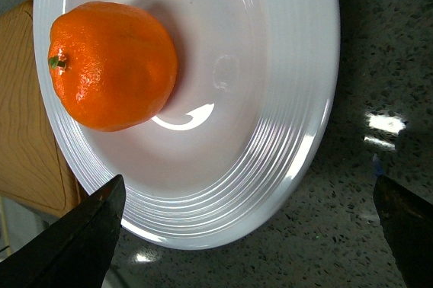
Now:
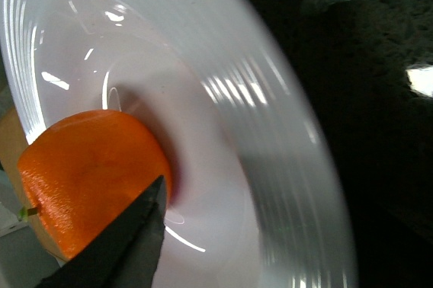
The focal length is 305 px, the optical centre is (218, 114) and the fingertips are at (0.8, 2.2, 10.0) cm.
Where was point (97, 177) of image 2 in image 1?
[131, 43]
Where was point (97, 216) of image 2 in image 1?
[122, 77]
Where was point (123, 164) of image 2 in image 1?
[152, 43]
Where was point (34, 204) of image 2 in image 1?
[65, 58]
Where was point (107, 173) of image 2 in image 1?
[138, 44]
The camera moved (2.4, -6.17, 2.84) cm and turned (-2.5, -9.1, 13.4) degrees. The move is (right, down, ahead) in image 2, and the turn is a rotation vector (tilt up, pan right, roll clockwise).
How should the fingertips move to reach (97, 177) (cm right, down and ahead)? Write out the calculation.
In image 1: (131, 43)
Lens distortion: small
With the camera's turn undone = (131, 43) rotated by (2.5, 9.1, -13.4) degrees = (165, 48)
Parallax in y = 48 - 177 = -129 px
Pixels from centre = 48 - 114 = -66 px
Depth = (focal length * move down - pixels from centre * move ahead) / parallax = (305 * (-6.17) - (-66) * 2.84) / (-129) = (-1881.85 - (-187.44)) / (-129) = -1694.41 / (-129) = 13.1 cm
Right of the camera = (x - centre x) * depth / focal length = (97 - 218) * 13.1 / 305 = -5.2 cm
Down from the camera = (y - centre y) * depth / focal length = (177 - 114) * 13.1 / 305 = 2.7 cm
From the fingertips = (right, down, depth) - fingertips = (-5.2, 2.7, 13.1) - (0.8, 2.2, 10.0) = (-6.0, 0.5, 3.1) cm
Between the fingers? no
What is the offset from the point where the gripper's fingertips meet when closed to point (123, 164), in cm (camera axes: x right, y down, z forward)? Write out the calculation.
In image 1: (152, 43)
Lens distortion: small
With the camera's turn undone = (152, 43) rotated by (2.5, 9.1, -13.4) degrees = (185, 42)
Parallax in y = 42 - 164 = -122 px
Pixels from centre = 42 - 114 = -72 px
Depth = (focal length * move down - pixels from centre * move ahead) / parallax = (305 * (-6.17) - (-72) * 2.84) / (-122) = (-1881.85 - (-204.48)) / (-122) = -1677.37 / (-122) = 13.7 cm
Right of the camera = (x - centre x) * depth / focal length = (123 - 218) * 13.7 / 305 = -4.3 cm
Down from the camera = (y - centre y) * depth / focal length = (164 - 114) * 13.7 / 305 = 2.2 cm
From the fingertips = (right, down, depth) - fingertips = (-4.3, 2.2, 13.7) - (0.8, 2.2, 10.0) = (-5.1, 0.0, 3.7) cm
Between the fingers? no
